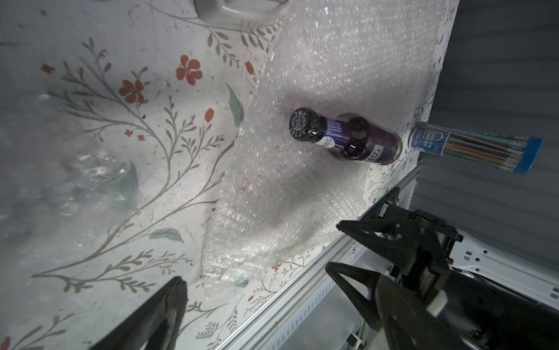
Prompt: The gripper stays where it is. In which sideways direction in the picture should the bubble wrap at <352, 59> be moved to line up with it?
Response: left

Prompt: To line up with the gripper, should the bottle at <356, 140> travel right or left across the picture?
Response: left

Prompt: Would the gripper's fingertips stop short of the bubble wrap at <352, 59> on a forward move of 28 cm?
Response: no

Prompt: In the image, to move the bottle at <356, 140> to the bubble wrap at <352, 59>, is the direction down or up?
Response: up

